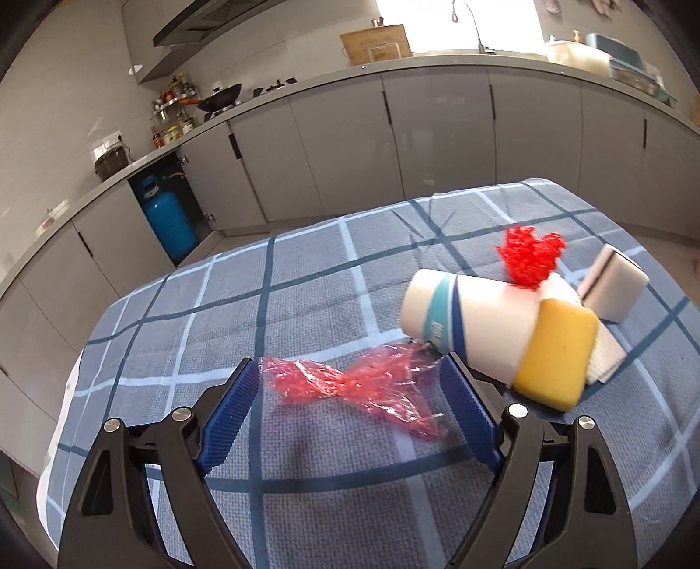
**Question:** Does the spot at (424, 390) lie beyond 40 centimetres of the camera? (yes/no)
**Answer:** no

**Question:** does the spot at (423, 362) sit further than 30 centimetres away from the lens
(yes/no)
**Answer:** no

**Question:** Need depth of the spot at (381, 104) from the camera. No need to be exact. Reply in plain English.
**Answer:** 91 centimetres.

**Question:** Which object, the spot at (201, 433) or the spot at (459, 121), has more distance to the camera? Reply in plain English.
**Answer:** I think the spot at (459, 121).

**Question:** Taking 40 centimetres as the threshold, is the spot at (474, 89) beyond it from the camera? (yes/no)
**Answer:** yes

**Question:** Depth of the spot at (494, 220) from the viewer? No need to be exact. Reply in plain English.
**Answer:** It's 30 centimetres away.

